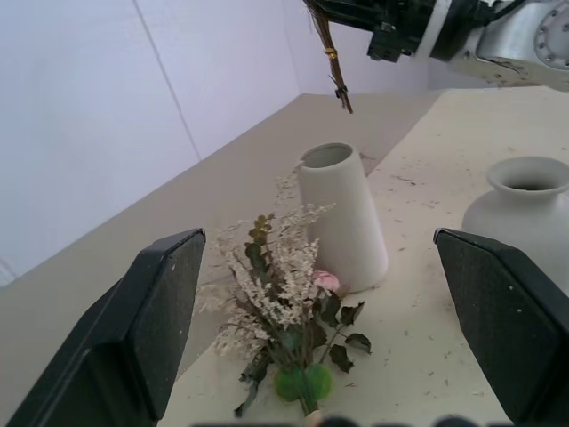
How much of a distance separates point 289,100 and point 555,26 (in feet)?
2.599

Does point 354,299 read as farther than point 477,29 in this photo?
Yes

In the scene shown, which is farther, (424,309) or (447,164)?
(447,164)

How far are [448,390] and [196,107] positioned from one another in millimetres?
691

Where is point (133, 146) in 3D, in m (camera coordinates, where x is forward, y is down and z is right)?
(0.664, -0.133, -0.285)

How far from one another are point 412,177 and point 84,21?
22.86 inches

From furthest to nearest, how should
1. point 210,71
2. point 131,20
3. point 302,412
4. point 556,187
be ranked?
point 210,71 → point 131,20 → point 302,412 → point 556,187

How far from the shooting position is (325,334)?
0.287 metres

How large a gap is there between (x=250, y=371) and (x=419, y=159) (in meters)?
0.414

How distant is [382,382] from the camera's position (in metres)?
0.279

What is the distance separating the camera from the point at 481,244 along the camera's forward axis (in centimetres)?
8.1

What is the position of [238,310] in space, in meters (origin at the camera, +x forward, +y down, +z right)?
(0.308, 0.083, -0.039)

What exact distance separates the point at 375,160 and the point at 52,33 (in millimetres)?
547

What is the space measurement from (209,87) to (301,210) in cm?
56.3

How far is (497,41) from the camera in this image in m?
0.245

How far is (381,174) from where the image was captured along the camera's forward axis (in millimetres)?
537

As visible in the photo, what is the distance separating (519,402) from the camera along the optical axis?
2.72 inches

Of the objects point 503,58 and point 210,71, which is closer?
point 503,58

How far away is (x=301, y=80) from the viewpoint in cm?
100.6

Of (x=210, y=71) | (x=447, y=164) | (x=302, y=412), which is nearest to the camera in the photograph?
(x=302, y=412)

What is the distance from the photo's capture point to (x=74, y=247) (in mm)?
608

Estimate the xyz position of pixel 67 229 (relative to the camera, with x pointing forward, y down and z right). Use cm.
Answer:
(60.1, 2.3, -37.5)

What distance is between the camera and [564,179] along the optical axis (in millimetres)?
210
